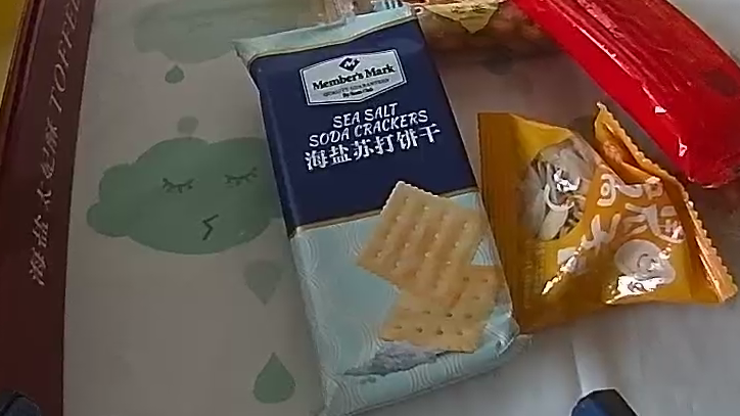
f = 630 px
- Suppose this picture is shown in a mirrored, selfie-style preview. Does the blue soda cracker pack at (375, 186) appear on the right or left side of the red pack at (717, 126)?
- Right
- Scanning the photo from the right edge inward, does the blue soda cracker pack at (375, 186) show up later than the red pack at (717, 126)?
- Yes
